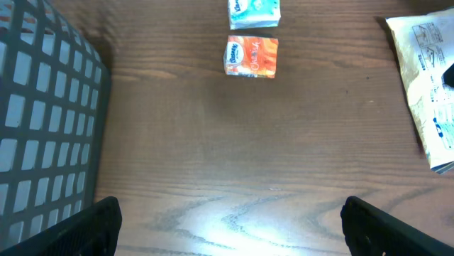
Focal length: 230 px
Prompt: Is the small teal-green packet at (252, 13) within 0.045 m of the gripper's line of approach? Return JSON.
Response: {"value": false}

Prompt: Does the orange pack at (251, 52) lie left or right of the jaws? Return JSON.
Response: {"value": "right"}

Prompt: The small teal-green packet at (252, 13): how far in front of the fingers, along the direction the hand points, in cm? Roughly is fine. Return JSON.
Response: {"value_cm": 30}

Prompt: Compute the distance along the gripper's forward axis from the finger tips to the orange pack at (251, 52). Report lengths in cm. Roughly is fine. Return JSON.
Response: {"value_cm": 27}

